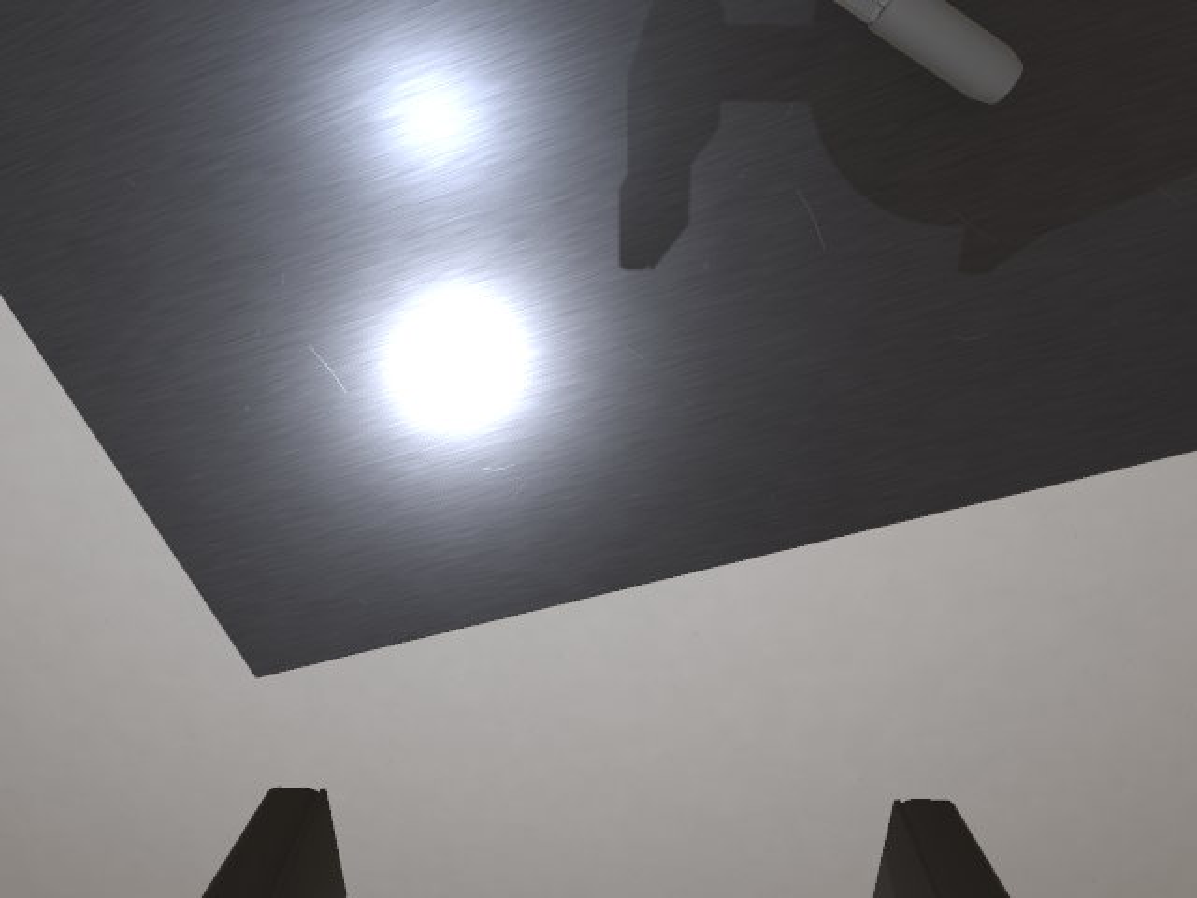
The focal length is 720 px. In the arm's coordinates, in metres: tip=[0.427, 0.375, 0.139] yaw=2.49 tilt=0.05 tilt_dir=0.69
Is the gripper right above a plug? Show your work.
Plug: pixel (943, 43)
Spot straight below the gripper: (616, 413)
Gap right in the picture ≈ 0.085 m
Gap up in the picture ≈ 0.113 m
Picture right, in the arm's axes = (cos(yaw), sin(yaw)) = (cos(2.49), sin(2.49)) = (-0.795, 0.606)
Picture up, in the arm's axes = (-sin(yaw), cos(yaw)) = (-0.606, -0.795)
Move = gap right · picture right + gap up · picture up = 0.085 · (-0.795, 0.606) + 0.113 · (-0.606, -0.795) = (-0.136, -0.038) m
Target = tip + move = (0.427, 0.375) + (-0.136, -0.038) = (0.291, 0.337) m
Distance to move = √((-0.136)² + (-0.038)²) = 0.141 m
Lined up (within 0.02 m)? 0.141 ≥ 0.02, so no
